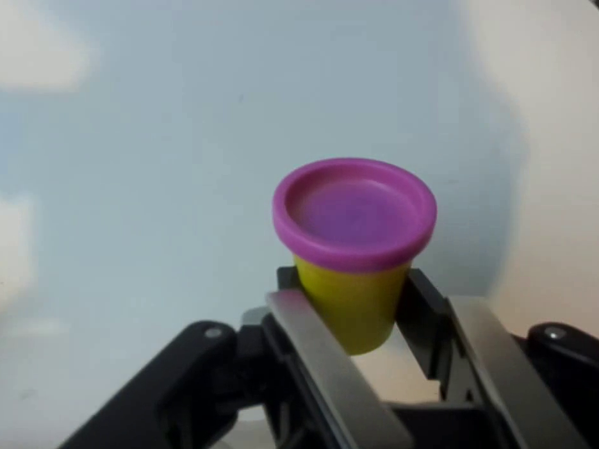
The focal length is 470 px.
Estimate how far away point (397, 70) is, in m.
0.228
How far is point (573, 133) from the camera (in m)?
0.250
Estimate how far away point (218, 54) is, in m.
0.212
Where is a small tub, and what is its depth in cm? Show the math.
Pixel: (357, 220)
Opposite edges: (327, 159), (398, 299)
Size in pixels = √((398 - 327)² + (299 - 159)²) = 157 px
Actual size ≈ 4.8 cm
Depth = focal length · actual size / size in pixels = 470 · 4.8 / 157 = 14.4 cm
